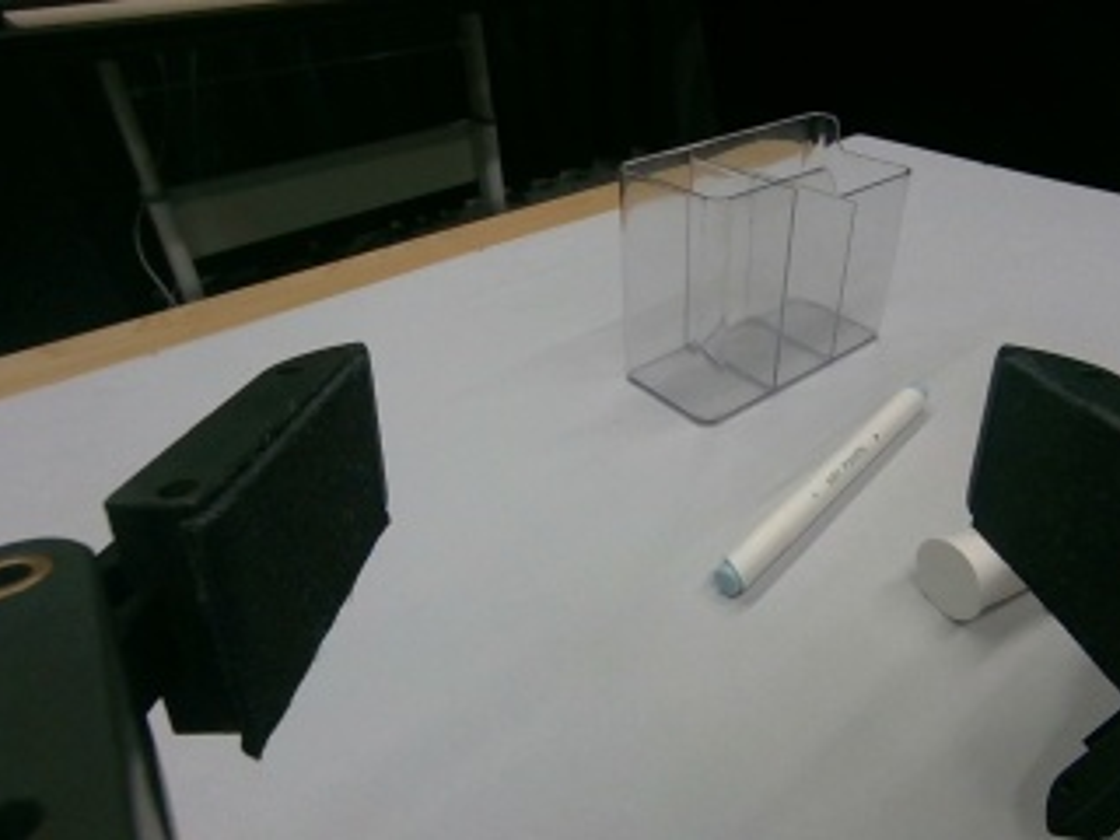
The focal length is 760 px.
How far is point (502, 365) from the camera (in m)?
0.385
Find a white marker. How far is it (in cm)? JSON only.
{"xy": [792, 516], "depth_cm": 27.0}
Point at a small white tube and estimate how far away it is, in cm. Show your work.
Position in the image: (967, 582)
Endpoints: (944, 536), (984, 610)
Size in pixels = √((984 − 944)² + (610 − 536)²) = 84 px
Actual size ≈ 2.5 cm
Distance from the camera = focal length × actual size ÷ size in pixels = 760 × 2.5 ÷ 84 = 22.6 cm
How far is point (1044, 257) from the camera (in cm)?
47.0
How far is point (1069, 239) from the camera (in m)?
0.492
